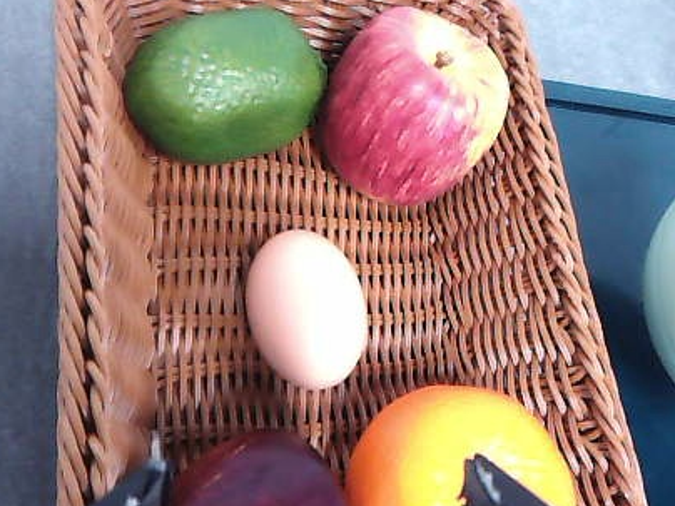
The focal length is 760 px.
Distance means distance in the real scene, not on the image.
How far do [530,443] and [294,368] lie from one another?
8.5 cm

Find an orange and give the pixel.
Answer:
[456,491]

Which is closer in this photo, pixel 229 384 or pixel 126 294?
pixel 126 294

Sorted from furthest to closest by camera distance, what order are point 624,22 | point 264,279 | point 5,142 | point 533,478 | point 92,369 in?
1. point 624,22
2. point 5,142
3. point 264,279
4. point 533,478
5. point 92,369

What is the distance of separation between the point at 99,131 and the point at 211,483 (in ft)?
0.383

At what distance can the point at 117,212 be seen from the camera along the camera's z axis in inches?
10.02

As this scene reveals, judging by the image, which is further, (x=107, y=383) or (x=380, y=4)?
(x=380, y=4)

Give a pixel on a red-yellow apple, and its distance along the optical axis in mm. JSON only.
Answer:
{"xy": [415, 102], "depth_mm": 286}

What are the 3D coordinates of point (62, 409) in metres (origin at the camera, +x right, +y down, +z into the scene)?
(-0.077, 0.044, 0.208)

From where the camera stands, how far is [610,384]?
285 millimetres

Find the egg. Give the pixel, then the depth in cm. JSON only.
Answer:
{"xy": [306, 308], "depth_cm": 26.7}

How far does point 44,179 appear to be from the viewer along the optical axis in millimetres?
301

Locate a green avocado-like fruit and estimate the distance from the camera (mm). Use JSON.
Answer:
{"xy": [224, 84], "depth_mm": 275}

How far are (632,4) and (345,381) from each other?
13.31 inches

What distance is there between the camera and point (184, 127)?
0.911 feet

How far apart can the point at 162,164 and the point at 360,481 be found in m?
0.148

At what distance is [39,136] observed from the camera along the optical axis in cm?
30.7

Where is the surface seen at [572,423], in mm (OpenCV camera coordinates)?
(88, 64, 285)

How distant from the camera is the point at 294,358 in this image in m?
0.267

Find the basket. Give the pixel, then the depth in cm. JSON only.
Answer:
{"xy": [102, 232], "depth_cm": 23.2}

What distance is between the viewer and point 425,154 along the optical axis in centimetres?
29.5

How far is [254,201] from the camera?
0.322 meters
